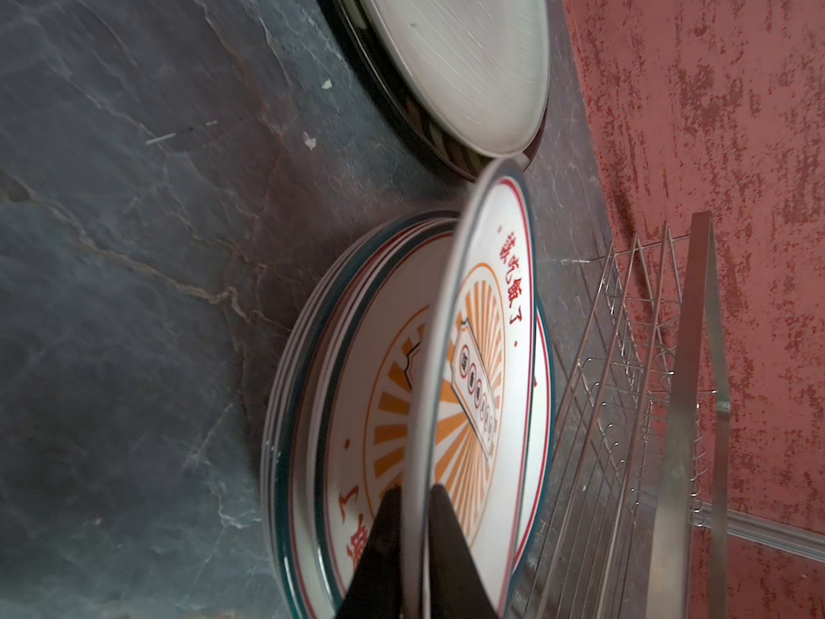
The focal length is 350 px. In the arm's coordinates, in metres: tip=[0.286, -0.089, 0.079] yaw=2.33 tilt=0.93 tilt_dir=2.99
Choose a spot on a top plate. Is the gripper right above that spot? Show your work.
Top plate: pixel (466, 50)
Spot straight below the gripper: (345, 476)
Offset right in the image ≈ 0.101 m
Offset up in the image ≈ 0.203 m
Image right, in the arm's axes = (cos(yaw), sin(yaw)) = (cos(2.33), sin(2.33)) = (-0.688, 0.725)
Image up, in the arm's axes = (-sin(yaw), cos(yaw)) = (-0.725, -0.688)
Move = offset right × image right + offset up × image up = 0.101 × (-0.688, 0.725) + 0.203 × (-0.725, -0.688) = (-0.217, -0.066) m
Target = tip + move = (0.286, -0.089) + (-0.217, -0.066) = (0.069, -0.155) m
Distance to move = √((-0.217)² + (-0.066)²) = 0.227 m
Lined up (within 0.02 m)? 0.227 ≥ 0.02, so no
